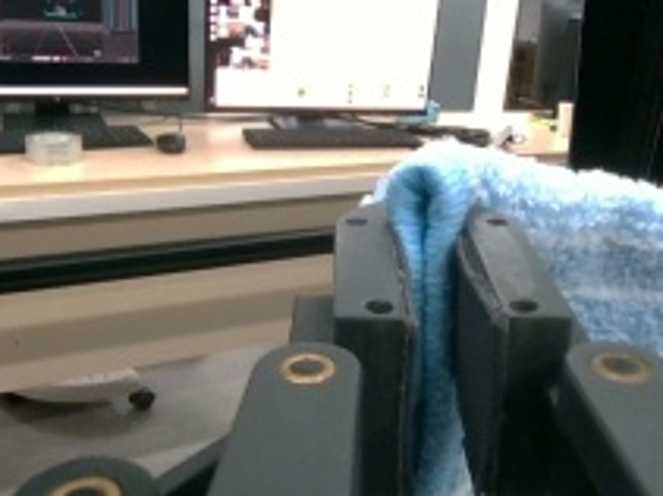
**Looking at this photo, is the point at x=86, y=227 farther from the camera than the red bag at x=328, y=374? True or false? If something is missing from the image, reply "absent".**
absent

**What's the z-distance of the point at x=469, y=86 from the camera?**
508 centimeters

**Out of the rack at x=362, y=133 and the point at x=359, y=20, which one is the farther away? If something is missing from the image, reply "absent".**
absent

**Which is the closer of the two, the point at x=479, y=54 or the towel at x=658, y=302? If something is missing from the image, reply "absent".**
the towel at x=658, y=302

